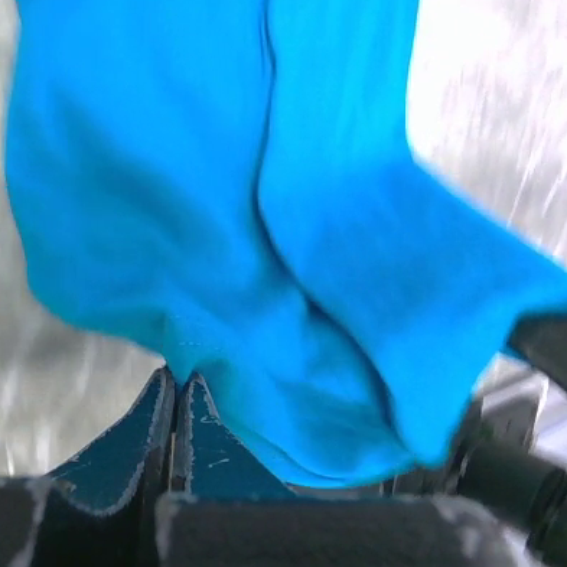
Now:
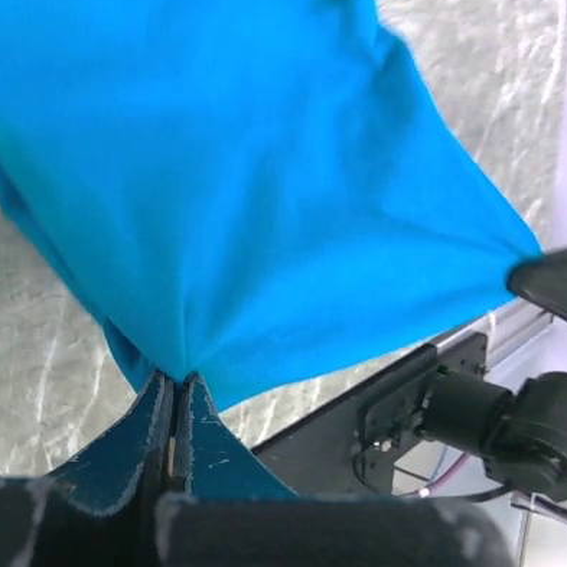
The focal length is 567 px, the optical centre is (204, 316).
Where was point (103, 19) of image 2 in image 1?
out of view
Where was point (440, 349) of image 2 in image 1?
[486, 408]
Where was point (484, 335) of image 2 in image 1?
[534, 400]
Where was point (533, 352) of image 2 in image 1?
out of view
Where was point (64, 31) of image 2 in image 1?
out of view
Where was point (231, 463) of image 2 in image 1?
on the gripper
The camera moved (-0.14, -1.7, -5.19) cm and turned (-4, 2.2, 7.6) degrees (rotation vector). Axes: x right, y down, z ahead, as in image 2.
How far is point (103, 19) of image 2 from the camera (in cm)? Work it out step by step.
In image 1: out of view, so can't triangulate
Depth ≈ 23.3 cm
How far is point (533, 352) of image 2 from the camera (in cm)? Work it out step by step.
In image 1: out of view, so can't triangulate
Depth ≈ 66.8 cm
